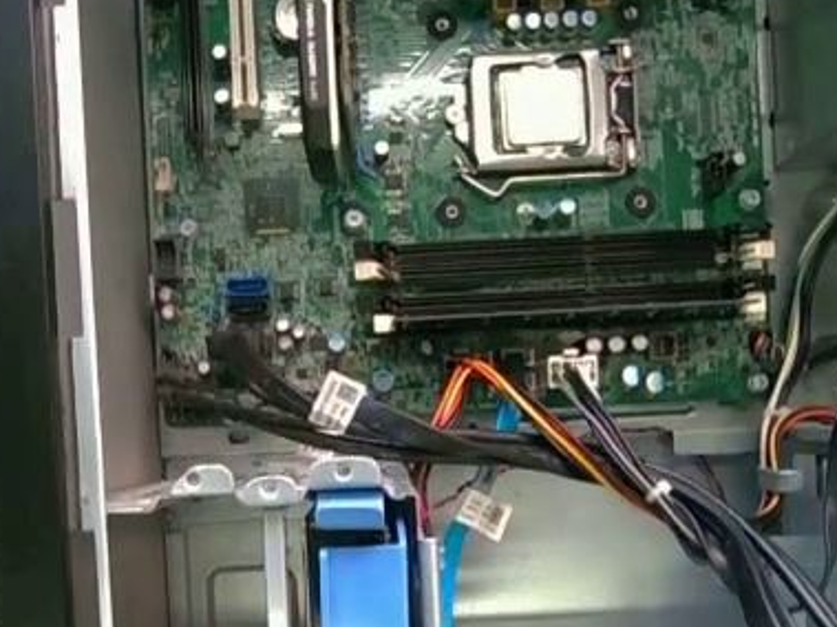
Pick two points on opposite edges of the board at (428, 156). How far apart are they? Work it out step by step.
Physical size ≈ 24.2 cm
Endpoints: (150, 162), (762, 149)
Size in pixels = √((762 − 150)² + (162 − 149)²) = 612 px
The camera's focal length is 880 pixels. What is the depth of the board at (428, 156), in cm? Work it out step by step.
Depth = focal length × physical size ÷ size in pixels = 880 × 24.2 ÷ 612 = 34.8 cm
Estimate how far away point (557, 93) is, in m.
0.342
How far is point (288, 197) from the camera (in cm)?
34.8
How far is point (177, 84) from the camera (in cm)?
34.7
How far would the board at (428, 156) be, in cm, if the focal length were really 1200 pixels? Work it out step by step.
Depth = focal length × physical size ÷ size in pixels = 1200 × 24.2 ÷ 612 = 47.5 cm
